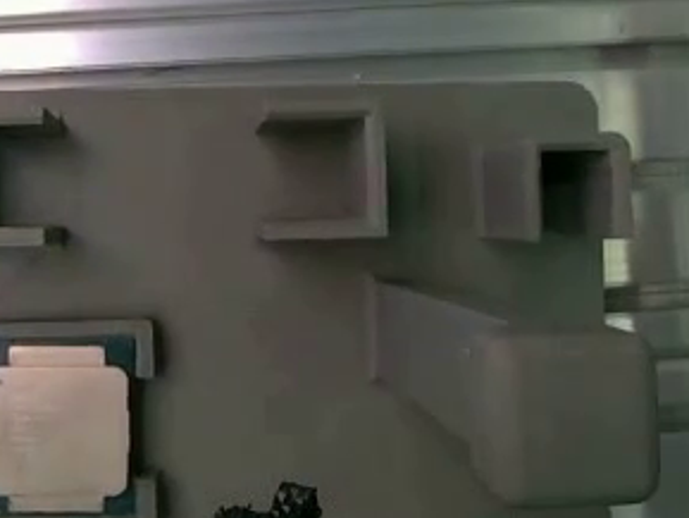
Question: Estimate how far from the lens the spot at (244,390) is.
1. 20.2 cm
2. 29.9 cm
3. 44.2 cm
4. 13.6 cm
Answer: 2.

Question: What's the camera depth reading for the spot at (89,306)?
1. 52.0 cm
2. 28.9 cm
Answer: 2.

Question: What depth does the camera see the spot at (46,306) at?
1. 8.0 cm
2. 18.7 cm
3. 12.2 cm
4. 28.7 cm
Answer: 4.

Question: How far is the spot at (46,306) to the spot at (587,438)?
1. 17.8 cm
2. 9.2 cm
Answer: 1.

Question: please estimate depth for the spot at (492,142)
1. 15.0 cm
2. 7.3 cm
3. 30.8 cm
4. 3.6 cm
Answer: 3.

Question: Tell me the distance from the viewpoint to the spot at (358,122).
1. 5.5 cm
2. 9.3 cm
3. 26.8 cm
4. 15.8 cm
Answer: 3.

